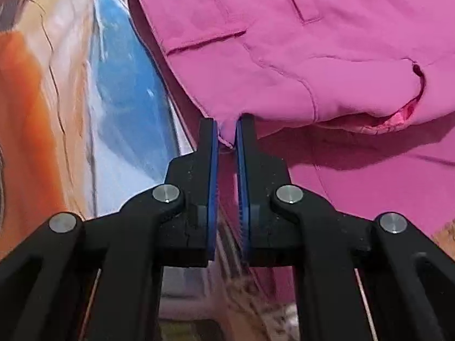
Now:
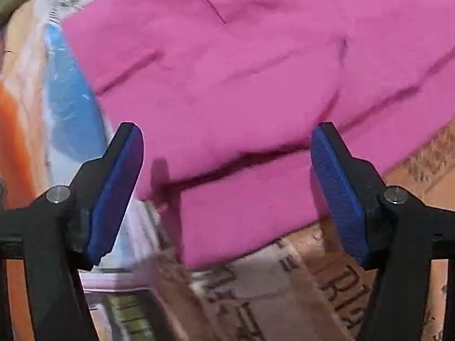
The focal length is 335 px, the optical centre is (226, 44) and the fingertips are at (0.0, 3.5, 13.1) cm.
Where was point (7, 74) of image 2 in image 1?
[31, 29]
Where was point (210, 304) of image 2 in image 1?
[278, 335]
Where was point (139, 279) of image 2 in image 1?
[202, 308]
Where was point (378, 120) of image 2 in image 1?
[434, 185]
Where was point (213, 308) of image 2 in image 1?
[280, 338]
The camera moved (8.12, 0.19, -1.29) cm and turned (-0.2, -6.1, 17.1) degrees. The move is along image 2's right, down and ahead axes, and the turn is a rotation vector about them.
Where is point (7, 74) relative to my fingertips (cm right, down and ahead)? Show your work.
In image 1: (31, 29)
Lens distortion: too large to triangulate
Depth by eye: about 27.6 cm
Right of the camera: about -21.4 cm
Down from the camera: about 2.9 cm
From the fingertips = (right, down, depth) - fingertips = (-21.4, 2.9, 27.6) - (0.0, 3.5, 13.1) = (-21.4, -0.6, 14.5) cm
Would the fingertips close on that exact spot? no
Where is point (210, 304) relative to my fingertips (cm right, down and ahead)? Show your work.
In image 1: (278, 335)
Lens distortion: too large to triangulate
Depth by eye: about 11.7 cm
Right of the camera: about -0.7 cm
Down from the camera: about 11.7 cm
From the fingertips = (right, down, depth) - fingertips = (-0.7, 11.7, 11.7) - (0.0, 3.5, 13.1) = (-0.7, 8.2, -1.4) cm
Would the fingertips close on that exact spot? no
